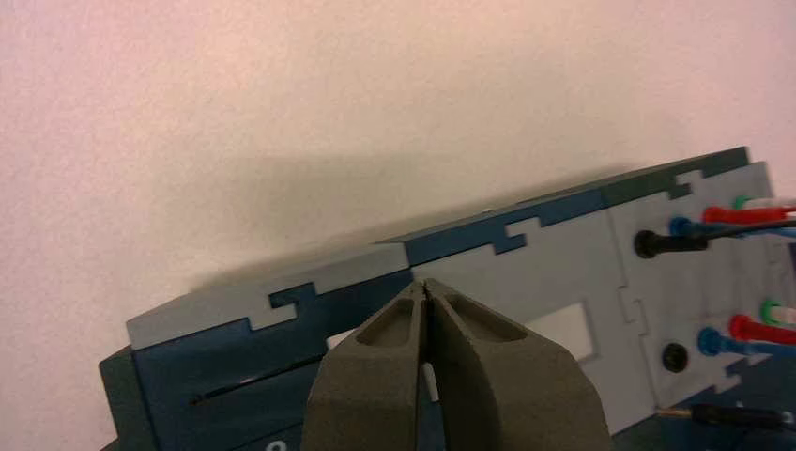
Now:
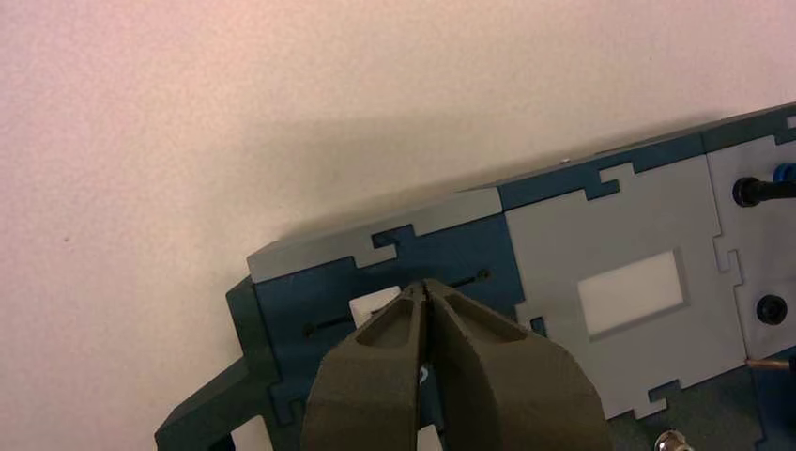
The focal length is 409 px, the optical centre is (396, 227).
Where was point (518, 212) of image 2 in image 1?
[426, 268]
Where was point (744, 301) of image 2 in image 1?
[650, 349]
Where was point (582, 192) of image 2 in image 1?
[490, 246]
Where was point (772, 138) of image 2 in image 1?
[665, 194]
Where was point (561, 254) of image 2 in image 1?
hidden
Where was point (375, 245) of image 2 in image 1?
[273, 305]
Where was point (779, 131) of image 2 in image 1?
[670, 187]
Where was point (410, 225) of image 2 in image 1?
[311, 284]
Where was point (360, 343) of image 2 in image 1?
on the gripper
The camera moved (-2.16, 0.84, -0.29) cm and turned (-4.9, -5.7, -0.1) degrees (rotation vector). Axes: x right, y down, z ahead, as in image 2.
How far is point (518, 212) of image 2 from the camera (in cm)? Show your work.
Match in image 1: (426, 268)
Lens distortion: small
With the camera's turn undone = (426, 268) rotated by (4.9, 5.7, 0.1) degrees = (467, 233)
Parallax in x = 467 − 518 = -51 px
Pixels from centre = 467 − 396 = 71 px
Depth = (focal length × move right − pixels from centre × move ahead) ÷ parallax = (409 × (-2.16) − 71 × (-0.29)) ÷ (-51) = (-883.44 − (-20.59)) ÷ (-51) = -862.85 ÷ (-51) = 16.9 cm
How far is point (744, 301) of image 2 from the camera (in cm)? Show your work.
Match in image 1: (650, 349)
Lens distortion: small
With the camera's turn undone = (650, 349) rotated by (4.9, 5.7, 0.1) degrees = (703, 319)
Parallax in x = 703 − 744 = -41 px
Pixels from centre = 703 − 396 = 307 px
Depth = (focal length × move right − pixels from centre × move ahead) ÷ parallax = (409 × (-2.16) − 307 × (-0.29)) ÷ (-41) = (-883.44 − (-89.03)) ÷ (-41) = -794.41 ÷ (-41) = 19.4 cm
